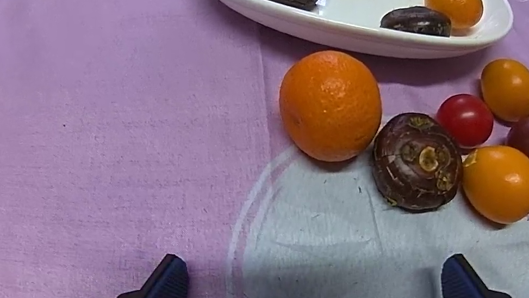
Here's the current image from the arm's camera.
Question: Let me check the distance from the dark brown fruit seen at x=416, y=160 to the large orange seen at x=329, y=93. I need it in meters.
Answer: 0.045 meters.

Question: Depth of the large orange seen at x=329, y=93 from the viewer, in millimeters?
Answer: 120 millimeters.

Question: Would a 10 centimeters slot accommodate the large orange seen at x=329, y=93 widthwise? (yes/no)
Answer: Yes.

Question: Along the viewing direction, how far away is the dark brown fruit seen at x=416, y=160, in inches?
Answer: 5.2 inches.

